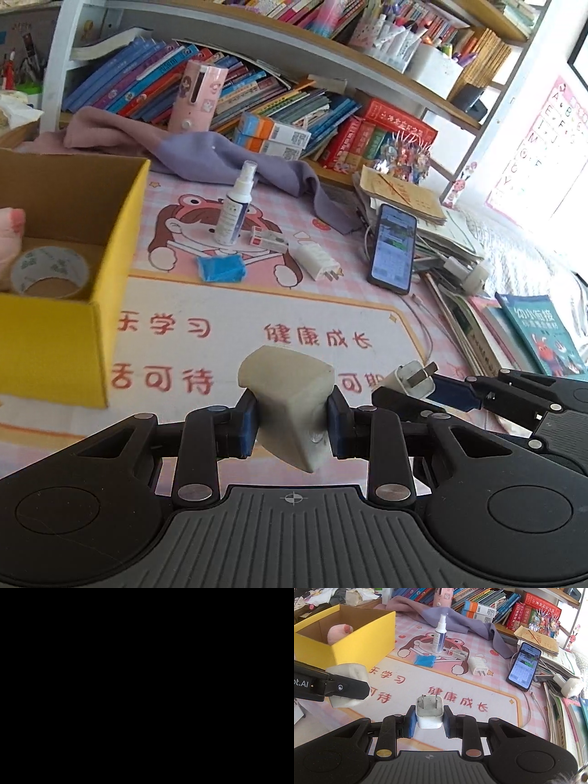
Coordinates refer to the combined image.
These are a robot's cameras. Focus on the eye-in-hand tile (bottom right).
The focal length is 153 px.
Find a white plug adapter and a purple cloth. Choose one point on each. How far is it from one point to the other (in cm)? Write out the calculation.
White plug adapter: at (429, 713), depth ≈ 12.6 cm
Purple cloth: at (453, 618), depth ≈ 58.7 cm
Offset across the image ≈ 27.5 cm
Depth offset = 58.7 - 12.6 = 46.1 cm
Straight-line distance = √(offset across the image² + depth offset²) = √(27.5² + 46.1²) = 53.7 cm
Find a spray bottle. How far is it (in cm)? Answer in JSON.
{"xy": [439, 635], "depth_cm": 41.3}
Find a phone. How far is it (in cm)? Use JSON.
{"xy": [524, 665], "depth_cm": 38.8}
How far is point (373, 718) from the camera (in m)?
0.262
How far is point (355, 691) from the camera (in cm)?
12.6
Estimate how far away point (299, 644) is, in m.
0.263
